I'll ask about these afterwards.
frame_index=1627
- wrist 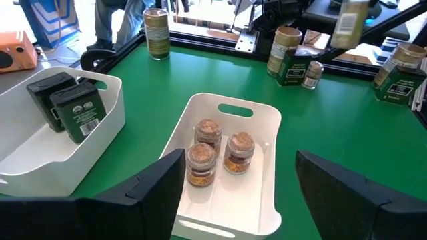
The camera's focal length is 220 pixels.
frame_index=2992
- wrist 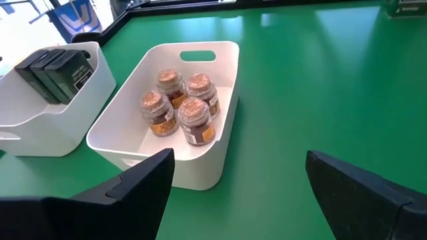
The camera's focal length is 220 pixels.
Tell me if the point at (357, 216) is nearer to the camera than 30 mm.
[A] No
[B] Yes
A
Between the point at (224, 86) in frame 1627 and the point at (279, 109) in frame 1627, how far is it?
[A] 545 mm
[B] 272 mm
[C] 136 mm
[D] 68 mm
C
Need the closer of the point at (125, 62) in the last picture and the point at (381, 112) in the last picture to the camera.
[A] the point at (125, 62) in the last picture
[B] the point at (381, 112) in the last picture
B
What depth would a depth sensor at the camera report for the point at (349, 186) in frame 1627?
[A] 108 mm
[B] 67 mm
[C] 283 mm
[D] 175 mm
B
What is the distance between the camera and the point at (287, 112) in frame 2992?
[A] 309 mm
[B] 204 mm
A
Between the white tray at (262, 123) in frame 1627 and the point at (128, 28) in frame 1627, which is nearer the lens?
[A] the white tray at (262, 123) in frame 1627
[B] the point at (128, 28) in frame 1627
A
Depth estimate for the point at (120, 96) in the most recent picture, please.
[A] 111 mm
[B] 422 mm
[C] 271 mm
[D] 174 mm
C
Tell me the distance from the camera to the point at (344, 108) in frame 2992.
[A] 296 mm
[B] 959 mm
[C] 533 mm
A
